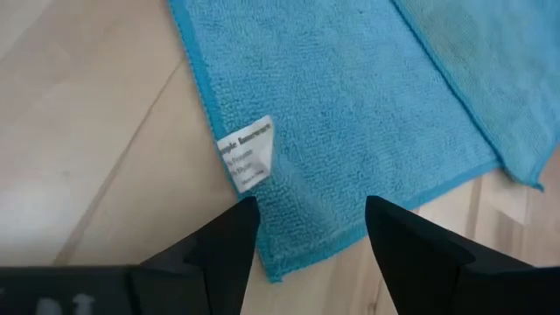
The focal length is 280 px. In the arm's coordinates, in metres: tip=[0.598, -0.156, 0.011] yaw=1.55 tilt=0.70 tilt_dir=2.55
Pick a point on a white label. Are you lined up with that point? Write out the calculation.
White label: pixel (247, 155)
Where the gripper would land if lowered vertically: (304, 210)
Error right in the picture ≈ -0.024 m
Error up in the picture ≈ 0.019 m
Picture right, in the arm's axes = (cos(yaw), sin(yaw)) = (cos(1.55), sin(1.55)) = (0.021, 1.000)
Picture up, in the arm's axes = (-sin(yaw), cos(yaw)) = (-1.000, 0.021)
Move = error right × picture right + error up × picture up = -0.024 × (0.021, 1.000) + 0.019 × (-1.000, 0.021) = (-0.020, -0.024) m
Goal = tip + move = (0.598, -0.156) + (-0.020, -0.024) = (0.578, -0.180) m
Length of the move = √((-0.020)² + (-0.024)²) = 0.031 m
Lined up (within 0.02 m)? 0.031 ≥ 0.02, so no
